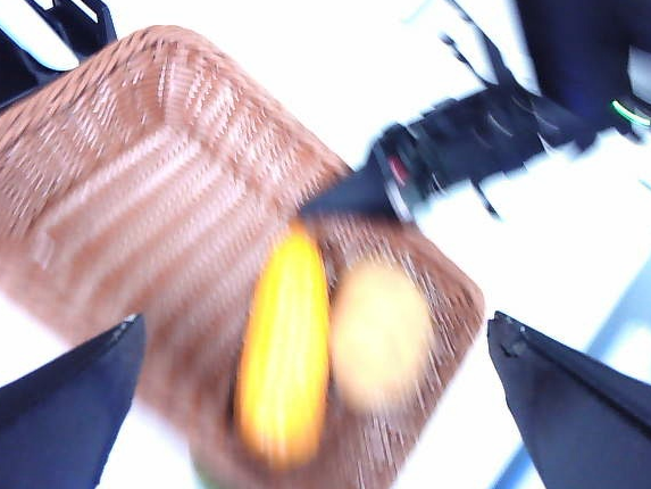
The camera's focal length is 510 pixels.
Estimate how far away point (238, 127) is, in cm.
38.7
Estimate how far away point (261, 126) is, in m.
0.378
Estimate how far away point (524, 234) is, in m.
0.521
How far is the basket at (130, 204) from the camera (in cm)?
34.4
